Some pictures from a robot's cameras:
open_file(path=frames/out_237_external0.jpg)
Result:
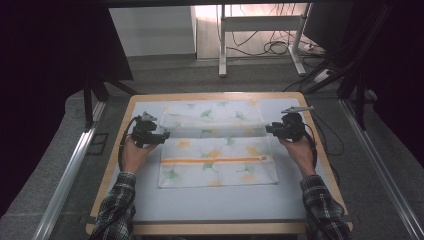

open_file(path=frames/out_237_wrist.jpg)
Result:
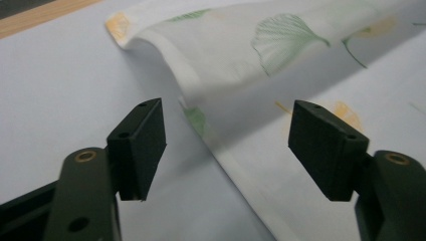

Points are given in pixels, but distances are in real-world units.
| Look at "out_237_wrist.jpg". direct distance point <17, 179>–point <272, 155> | 168mm |
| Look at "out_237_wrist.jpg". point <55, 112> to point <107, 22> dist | 98mm |
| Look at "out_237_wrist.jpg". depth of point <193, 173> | 142mm |
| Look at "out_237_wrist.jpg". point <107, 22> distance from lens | 206mm |
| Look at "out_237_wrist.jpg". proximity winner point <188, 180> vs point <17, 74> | Point <188, 180> |
